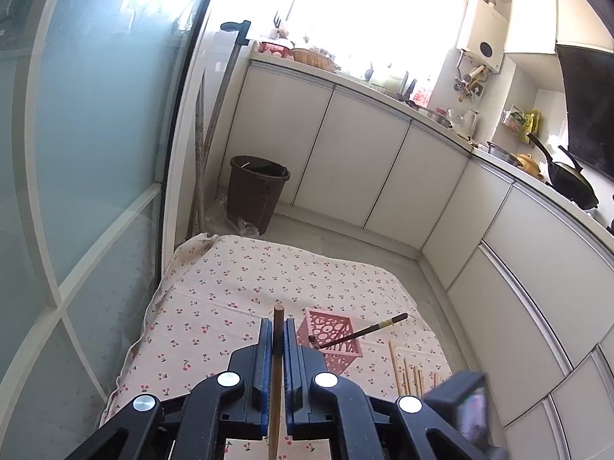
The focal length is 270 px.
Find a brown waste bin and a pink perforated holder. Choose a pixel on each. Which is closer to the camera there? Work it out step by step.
Brown waste bin: at (256, 185), depth ≈ 101.7 cm
Pink perforated holder: at (328, 325), depth ≈ 39.8 cm
Comparison: 39.8 < 101.7
Closer: pink perforated holder
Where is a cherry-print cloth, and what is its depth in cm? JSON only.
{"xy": [214, 294], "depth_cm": 48.7}
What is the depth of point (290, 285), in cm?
55.9
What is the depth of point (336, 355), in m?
0.326
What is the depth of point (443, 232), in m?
1.251
